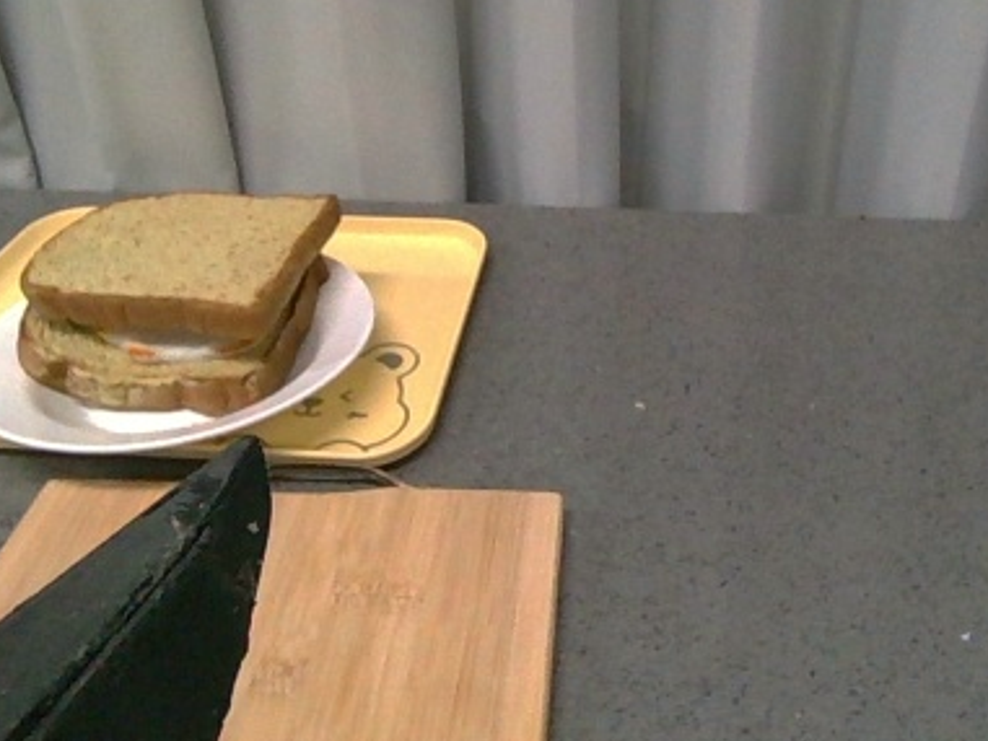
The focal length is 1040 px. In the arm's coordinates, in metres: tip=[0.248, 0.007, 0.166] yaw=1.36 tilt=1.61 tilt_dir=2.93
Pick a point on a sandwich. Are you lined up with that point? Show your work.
Sandwich: at (167, 299)
Going straight down, the gripper lands: below the picture
Offset right in the picture ~ -0.214 m
Offset up in the picture ~ 0.336 m
Picture right, in the arm's axes = (cos(yaw), sin(yaw)) = (cos(1.36), sin(1.36)) = (0.209, 0.978)
Picture up, in the arm's axes = (-sin(yaw), cos(yaw)) = (-0.978, 0.209)
Move = offset right * picture right + offset up * picture up = -0.214 * (0.209, 0.978) + 0.336 * (-0.978, 0.209) = (-0.373, -0.139) m
New position = tip + move = (0.248, 0.007) + (-0.373, -0.139) = (-0.125, -0.132) m
Length of the move = sqrt((-0.373)**2 + (-0.139)**2) = 0.398 m
Lined up (within 0.02 m)? 0.398 >= 0.02, so no
